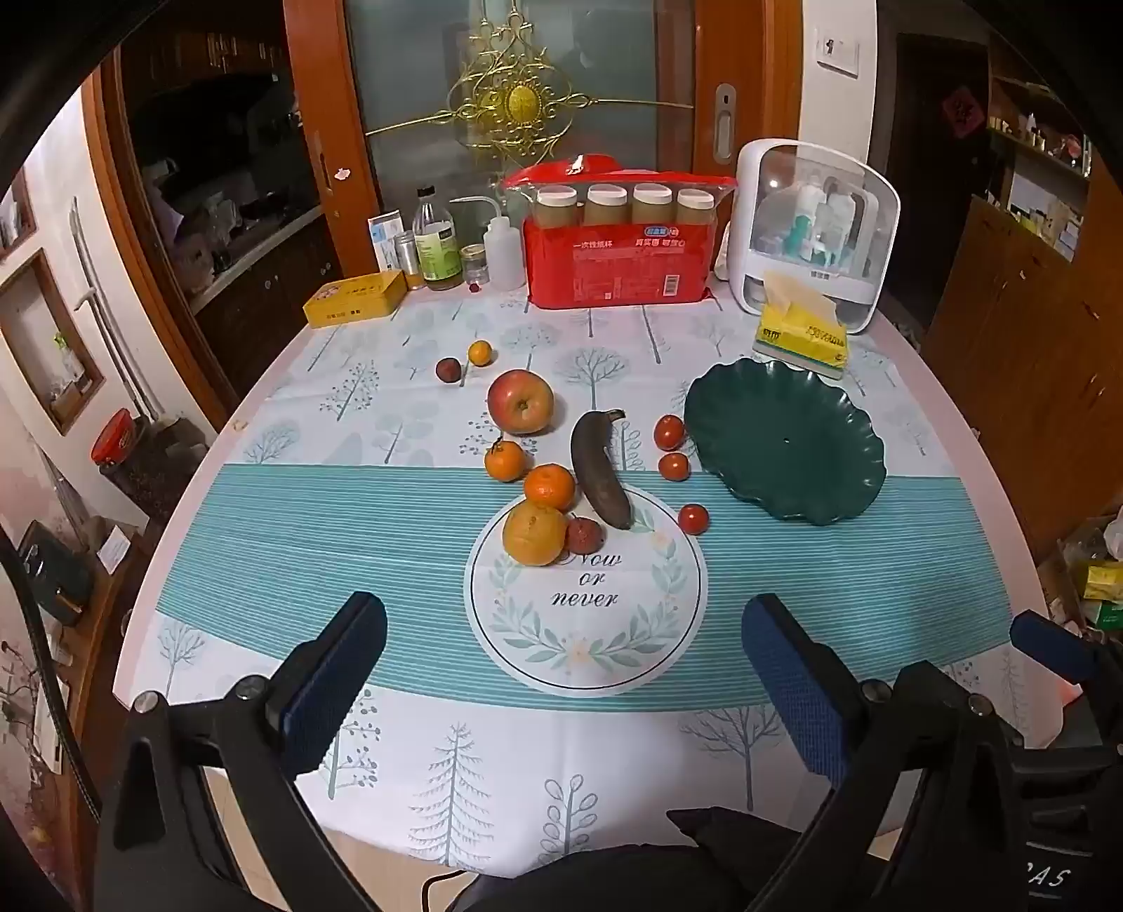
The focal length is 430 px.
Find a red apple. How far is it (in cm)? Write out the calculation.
Location: (521, 400)
Edge pixels: (486, 402), (554, 402)
Size in pixels = 554 - 486 = 68 px
True size ~ 6.9 cm
Depth = focal length * true size / size in pixels = 430 * 6.9 / 68 = 43.6 cm
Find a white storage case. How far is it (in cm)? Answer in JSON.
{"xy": [818, 225], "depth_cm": 51.1}
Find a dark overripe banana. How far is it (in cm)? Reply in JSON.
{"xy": [599, 468], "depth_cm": 39.2}
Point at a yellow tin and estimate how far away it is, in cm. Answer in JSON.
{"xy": [356, 299], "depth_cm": 65.6}
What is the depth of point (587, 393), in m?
0.508
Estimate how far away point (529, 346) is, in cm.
57.9
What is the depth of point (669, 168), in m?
0.640
